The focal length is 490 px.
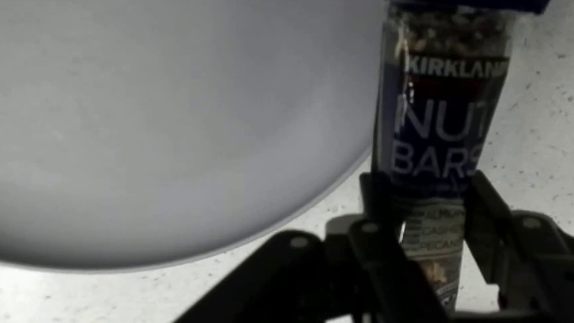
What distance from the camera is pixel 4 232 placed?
21.5 centimetres

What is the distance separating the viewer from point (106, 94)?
0.202 metres

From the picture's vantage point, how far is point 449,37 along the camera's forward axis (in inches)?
4.75

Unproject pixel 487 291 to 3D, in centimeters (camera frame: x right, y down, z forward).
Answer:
(11.8, 7.7, 28.0)

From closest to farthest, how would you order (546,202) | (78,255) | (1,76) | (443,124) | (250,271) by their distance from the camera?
(250,271)
(443,124)
(1,76)
(78,255)
(546,202)

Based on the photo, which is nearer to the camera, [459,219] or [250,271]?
[250,271]

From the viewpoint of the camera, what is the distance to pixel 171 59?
198 mm

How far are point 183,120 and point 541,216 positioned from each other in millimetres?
143

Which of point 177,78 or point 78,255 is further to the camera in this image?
point 78,255

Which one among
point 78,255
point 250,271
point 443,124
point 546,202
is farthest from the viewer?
point 546,202

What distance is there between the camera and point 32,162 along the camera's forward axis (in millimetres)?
211

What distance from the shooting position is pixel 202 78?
20.2cm

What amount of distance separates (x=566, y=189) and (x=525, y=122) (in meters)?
0.053

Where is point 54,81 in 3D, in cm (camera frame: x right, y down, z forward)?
(-8.9, -3.1, 19.7)

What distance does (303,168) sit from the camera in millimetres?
218

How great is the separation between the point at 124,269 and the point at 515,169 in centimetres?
19.4

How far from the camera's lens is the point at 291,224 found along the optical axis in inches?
9.53

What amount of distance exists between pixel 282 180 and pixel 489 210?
0.105m

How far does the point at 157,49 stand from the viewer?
0.195 meters

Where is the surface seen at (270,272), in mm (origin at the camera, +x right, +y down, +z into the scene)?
(-3, 24, 109)

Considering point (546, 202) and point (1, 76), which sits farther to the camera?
point (546, 202)

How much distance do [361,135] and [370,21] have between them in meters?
0.048

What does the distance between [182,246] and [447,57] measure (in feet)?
0.493
